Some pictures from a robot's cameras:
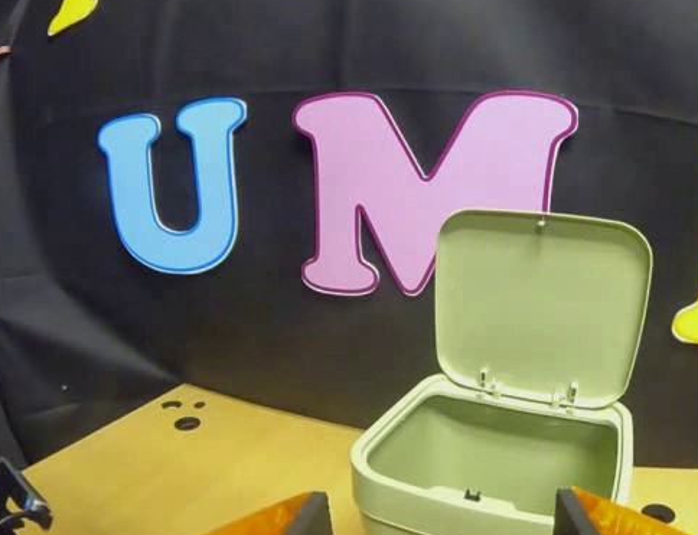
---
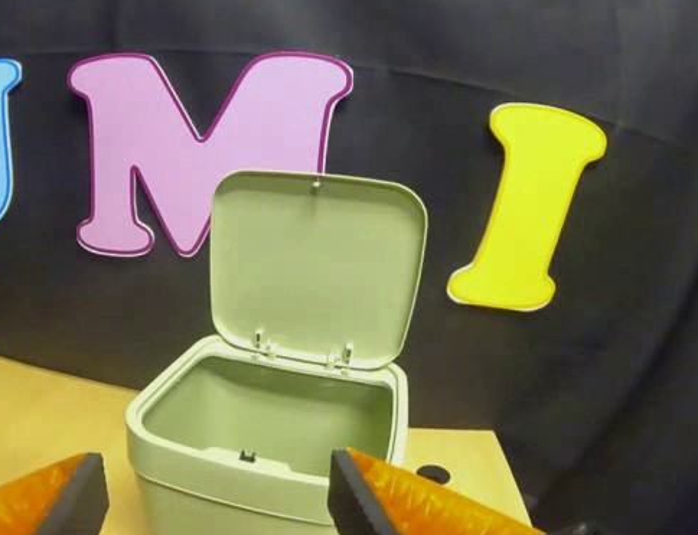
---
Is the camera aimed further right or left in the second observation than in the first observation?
Right.

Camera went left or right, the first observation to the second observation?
Right.

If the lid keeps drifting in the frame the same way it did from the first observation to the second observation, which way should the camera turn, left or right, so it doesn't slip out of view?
Left.

